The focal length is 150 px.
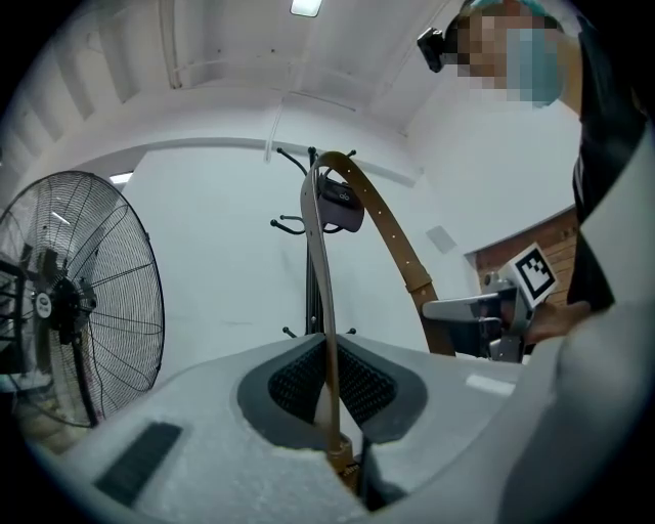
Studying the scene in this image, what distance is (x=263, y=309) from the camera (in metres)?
0.634

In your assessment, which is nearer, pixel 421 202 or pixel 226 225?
pixel 226 225

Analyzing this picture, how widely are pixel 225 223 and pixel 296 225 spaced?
1.213 feet

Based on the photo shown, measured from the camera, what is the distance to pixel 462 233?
982 millimetres

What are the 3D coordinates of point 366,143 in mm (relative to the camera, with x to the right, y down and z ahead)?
(365, -1079, 1211)

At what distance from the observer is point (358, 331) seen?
0.727 m

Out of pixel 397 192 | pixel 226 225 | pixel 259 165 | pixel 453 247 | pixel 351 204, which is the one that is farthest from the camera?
pixel 397 192

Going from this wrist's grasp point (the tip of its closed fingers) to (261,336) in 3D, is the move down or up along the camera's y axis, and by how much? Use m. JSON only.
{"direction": "down", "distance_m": 0.276}

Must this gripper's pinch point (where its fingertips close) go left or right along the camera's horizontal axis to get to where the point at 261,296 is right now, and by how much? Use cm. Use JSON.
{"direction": "left", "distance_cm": 30.3}

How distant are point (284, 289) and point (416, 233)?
1018 millimetres

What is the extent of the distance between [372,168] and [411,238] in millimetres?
657

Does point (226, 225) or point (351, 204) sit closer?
point (351, 204)

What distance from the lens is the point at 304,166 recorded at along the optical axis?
38.02 inches

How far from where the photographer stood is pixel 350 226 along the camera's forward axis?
16.80 inches

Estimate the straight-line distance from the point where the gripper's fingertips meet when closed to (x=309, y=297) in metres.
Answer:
0.323

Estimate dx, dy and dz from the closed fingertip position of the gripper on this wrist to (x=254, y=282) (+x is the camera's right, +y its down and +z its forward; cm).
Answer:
(-33.9, 5.1, 54.8)

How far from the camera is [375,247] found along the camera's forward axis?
0.918 metres

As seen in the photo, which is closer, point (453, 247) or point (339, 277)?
point (339, 277)

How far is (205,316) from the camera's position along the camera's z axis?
0.546m

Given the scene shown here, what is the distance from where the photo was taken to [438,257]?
1.080 m

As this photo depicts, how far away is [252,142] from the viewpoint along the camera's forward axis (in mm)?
868

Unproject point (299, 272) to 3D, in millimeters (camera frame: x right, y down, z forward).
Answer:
(-135, 62, 735)

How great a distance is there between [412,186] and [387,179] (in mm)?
319

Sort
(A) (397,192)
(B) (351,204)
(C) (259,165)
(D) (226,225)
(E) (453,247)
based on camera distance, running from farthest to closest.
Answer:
(A) (397,192) > (E) (453,247) > (C) (259,165) > (D) (226,225) > (B) (351,204)

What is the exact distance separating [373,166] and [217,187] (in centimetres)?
113.4

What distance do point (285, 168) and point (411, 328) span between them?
128.8 cm

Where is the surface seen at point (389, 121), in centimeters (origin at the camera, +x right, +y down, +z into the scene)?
(78.3, -175.8, 148.3)
